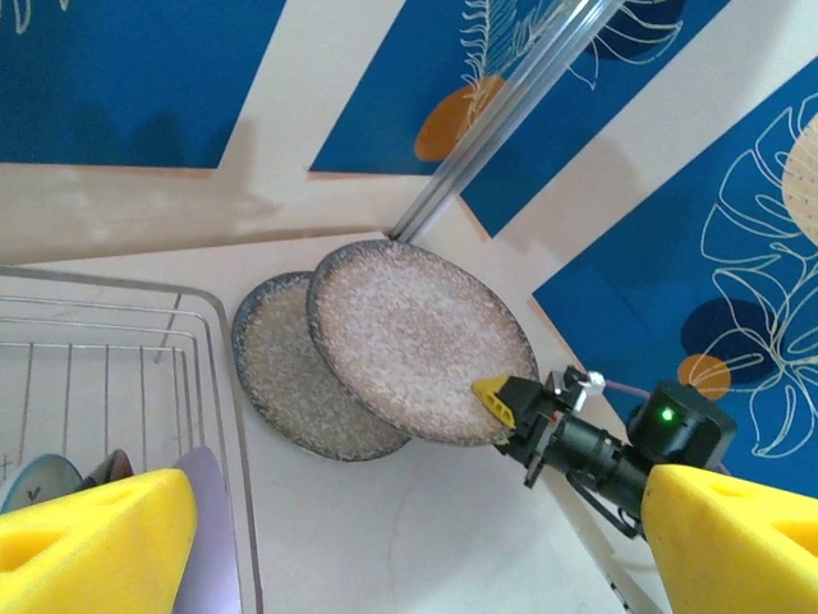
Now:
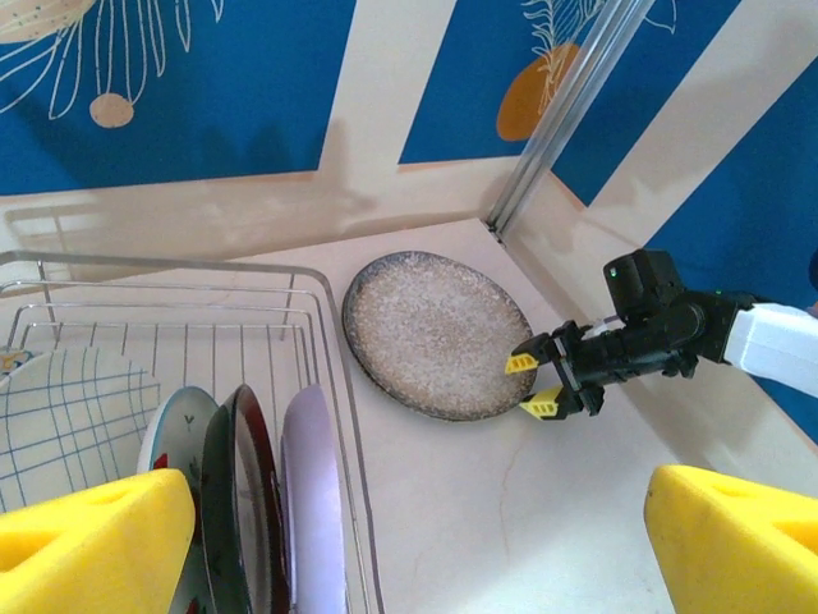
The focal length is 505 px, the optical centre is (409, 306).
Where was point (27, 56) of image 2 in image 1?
out of view
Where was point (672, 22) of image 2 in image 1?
[593, 78]
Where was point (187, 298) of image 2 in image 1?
[35, 306]
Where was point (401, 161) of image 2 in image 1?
[312, 169]
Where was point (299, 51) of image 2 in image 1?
[213, 36]
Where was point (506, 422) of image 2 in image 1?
[396, 462]
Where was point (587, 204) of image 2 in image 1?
[492, 235]
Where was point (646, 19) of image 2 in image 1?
[569, 69]
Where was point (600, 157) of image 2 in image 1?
[510, 192]
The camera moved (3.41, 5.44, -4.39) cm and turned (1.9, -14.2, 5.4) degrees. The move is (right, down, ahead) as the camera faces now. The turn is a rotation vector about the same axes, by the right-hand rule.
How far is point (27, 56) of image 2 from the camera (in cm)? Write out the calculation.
Same point in image 1: out of view, so can't triangulate
Estimated depth ≈ 39.6 cm
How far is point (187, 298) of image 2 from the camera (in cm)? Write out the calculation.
Same point in image 1: (35, 306)
Lens distortion: small
With the camera's turn undone = (35, 306) rotated by (-1.9, 14.2, -5.4) degrees = (203, 347)
Shift in y = 347 − 298 = 49 px
Pixels from centre = 347 − 306 = 41 px
Depth = (focal length × move down − pixels from centre × move ahead) ÷ shift = (505 × 5.44 − 41 × (-4.39)) ÷ 49 = (2747.2 − (-179.99)) ÷ 49 = 2927.19 ÷ 49 = 59.7 cm
